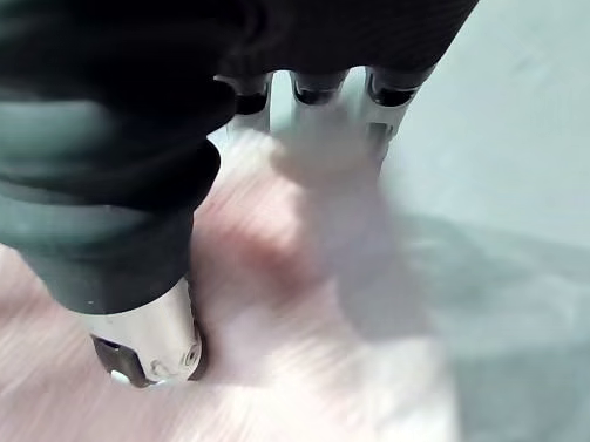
how much farther the surface at (533, 48) is than the surface at (325, 24): 27cm.
farther target (the surface at (114, 330), the surface at (495, 375)): The surface at (495, 375).
the surface at (472, 240)/the surface at (348, 51) closer to camera: The surface at (348, 51).
